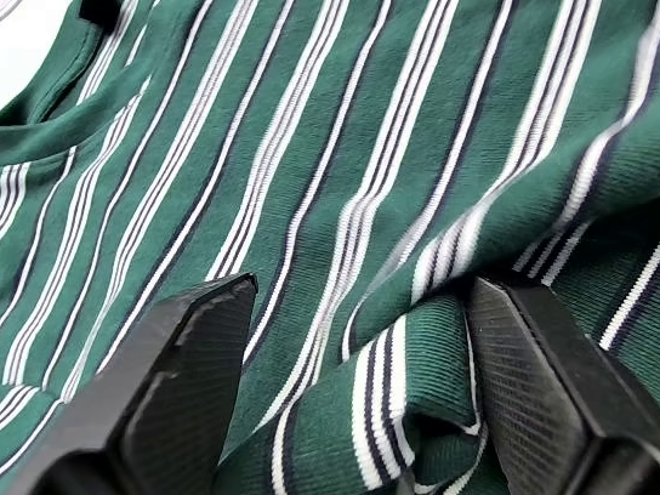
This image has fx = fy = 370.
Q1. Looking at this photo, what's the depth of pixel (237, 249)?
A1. 13.3 centimeters

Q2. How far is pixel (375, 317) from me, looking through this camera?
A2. 8.5 centimeters

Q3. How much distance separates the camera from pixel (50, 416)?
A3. 14.1 centimeters

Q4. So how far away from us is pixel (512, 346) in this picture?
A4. 6.5 centimeters

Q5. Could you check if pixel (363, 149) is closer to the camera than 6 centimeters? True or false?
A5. False

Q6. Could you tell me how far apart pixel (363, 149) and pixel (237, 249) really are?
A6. 5.6 centimeters

